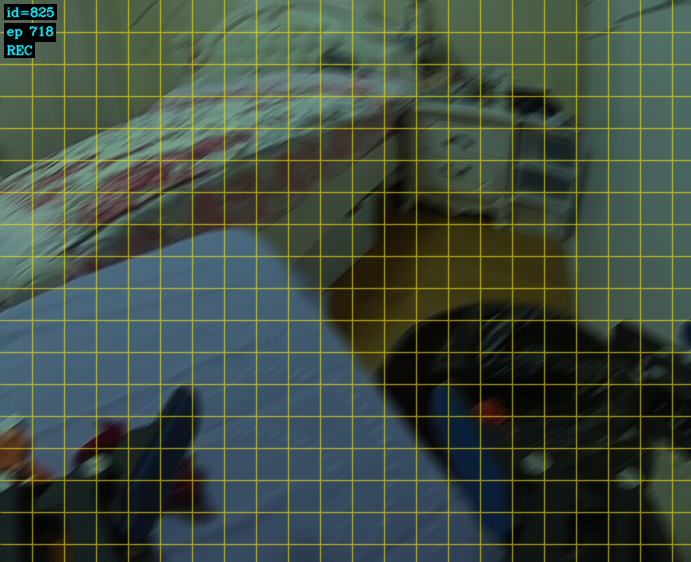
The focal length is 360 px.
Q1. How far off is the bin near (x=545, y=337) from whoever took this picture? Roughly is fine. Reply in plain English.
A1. The bin near (x=545, y=337) lies at roughly 14 inches from the camera.

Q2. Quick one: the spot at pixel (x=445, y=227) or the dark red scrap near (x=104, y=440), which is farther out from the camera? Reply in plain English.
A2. Of the dark red scrap near (x=104, y=440) and the spot at pixel (x=445, y=227), the more remote from the camera is the spot at pixel (x=445, y=227).

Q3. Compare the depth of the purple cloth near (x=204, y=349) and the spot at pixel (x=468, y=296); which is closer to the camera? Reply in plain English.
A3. In this photo, of the purple cloth near (x=204, y=349) and the spot at pixel (x=468, y=296), the one closer to the camera is the purple cloth near (x=204, y=349).

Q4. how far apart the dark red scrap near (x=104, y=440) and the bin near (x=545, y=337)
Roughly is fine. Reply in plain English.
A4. The bin near (x=545, y=337) lies at a distance from the dark red scrap near (x=104, y=440) of about 16 inches.

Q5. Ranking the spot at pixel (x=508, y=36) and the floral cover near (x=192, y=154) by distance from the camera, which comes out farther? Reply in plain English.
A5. Comparing how far the spot at pixel (x=508, y=36) and the floral cover near (x=192, y=154) are from the camera, the farther is the spot at pixel (x=508, y=36).

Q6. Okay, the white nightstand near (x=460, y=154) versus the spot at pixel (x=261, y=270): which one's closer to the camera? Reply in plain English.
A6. Depth-wise, of the white nightstand near (x=460, y=154) and the spot at pixel (x=261, y=270), the nearer is the spot at pixel (x=261, y=270).

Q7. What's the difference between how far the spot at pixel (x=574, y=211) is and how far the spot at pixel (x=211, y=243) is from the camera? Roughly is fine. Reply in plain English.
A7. The front-to-back separation from the spot at pixel (x=211, y=243) back to the spot at pixel (x=574, y=211) is 45 inches.

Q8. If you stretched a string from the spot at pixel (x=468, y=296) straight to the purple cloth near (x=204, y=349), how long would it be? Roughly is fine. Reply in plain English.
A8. From the spot at pixel (x=468, y=296) to the purple cloth near (x=204, y=349) it is 46 inches.

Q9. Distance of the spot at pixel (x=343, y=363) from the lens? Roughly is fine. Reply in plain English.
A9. Along the camera's viewing axis, the spot at pixel (x=343, y=363) is 9 inches out.

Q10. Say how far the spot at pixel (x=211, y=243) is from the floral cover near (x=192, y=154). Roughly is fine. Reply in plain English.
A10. distance from the spot at pixel (x=211, y=243) to the floral cover near (x=192, y=154) is roughly 18 inches

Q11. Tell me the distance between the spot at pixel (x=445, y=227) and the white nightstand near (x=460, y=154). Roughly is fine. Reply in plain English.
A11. Straight-line distance, the spot at pixel (x=445, y=227) to the white nightstand near (x=460, y=154): 14 inches.

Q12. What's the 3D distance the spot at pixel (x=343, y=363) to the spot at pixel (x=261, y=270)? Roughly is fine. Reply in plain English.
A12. distance from the spot at pixel (x=343, y=363) to the spot at pixel (x=261, y=270) is roughly 5 inches

